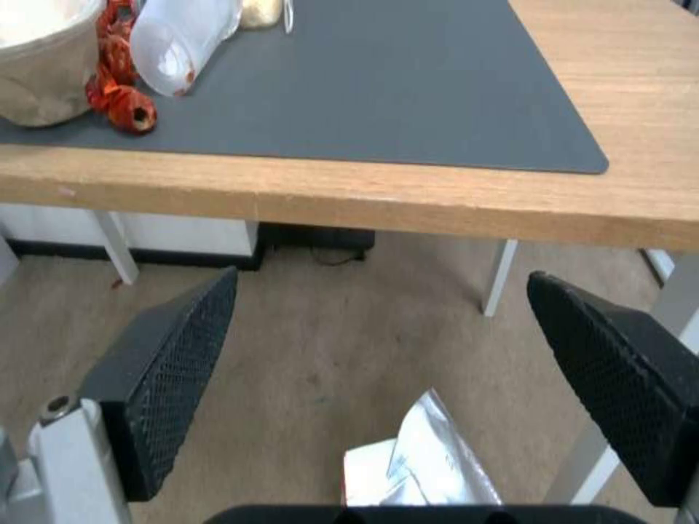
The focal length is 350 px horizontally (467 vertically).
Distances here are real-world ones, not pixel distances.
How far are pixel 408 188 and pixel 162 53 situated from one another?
0.840 ft

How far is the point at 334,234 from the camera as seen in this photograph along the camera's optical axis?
4.047ft

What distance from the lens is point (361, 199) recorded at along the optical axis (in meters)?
0.247

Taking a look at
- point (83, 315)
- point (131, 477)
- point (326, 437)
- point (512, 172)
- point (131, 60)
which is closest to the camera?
point (131, 477)

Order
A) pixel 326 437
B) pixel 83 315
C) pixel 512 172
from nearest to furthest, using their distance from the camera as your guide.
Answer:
pixel 512 172, pixel 326 437, pixel 83 315

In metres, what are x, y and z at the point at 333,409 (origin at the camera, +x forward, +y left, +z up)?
(0.940, 0.050, -0.292)

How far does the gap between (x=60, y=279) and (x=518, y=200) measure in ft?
4.829

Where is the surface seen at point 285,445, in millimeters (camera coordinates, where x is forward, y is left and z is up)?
(881, 167, -341)

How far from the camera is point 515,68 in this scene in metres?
0.376

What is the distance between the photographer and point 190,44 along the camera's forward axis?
0.331 metres

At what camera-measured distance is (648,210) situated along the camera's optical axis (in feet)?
0.750

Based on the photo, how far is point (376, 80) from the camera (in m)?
0.368

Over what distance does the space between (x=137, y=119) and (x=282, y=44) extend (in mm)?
205

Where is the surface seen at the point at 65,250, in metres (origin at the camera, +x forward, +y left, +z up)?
(1.242, 1.023, 0.035)

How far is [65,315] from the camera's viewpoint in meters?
1.111

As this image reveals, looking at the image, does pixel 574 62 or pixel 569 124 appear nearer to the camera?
pixel 569 124

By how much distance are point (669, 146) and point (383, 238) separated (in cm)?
106.5

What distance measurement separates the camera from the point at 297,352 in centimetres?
104.0

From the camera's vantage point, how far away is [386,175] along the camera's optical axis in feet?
0.863

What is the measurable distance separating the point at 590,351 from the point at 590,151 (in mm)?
234

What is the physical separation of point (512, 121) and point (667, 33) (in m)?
0.294

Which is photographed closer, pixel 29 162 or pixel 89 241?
pixel 29 162

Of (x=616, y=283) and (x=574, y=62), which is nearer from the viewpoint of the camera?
(x=574, y=62)
